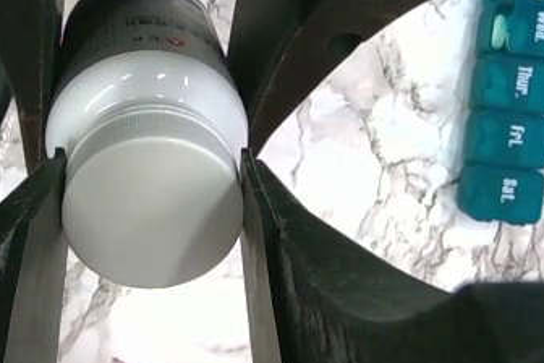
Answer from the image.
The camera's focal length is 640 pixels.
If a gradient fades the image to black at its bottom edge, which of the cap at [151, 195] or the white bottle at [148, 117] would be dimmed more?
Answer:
The cap
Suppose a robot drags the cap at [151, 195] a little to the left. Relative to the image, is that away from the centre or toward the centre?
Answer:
Away from the centre
